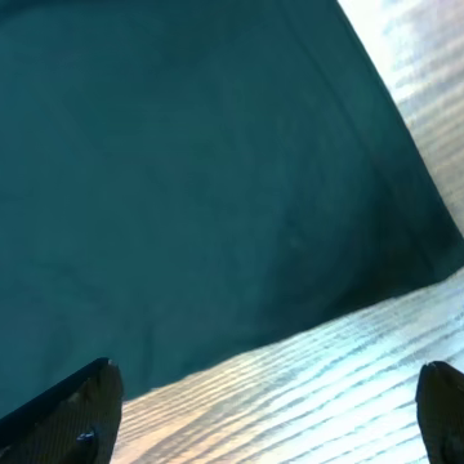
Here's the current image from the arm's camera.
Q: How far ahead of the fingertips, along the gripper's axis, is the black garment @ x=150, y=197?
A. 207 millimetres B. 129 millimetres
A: B
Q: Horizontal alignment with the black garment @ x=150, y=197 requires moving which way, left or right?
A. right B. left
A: B
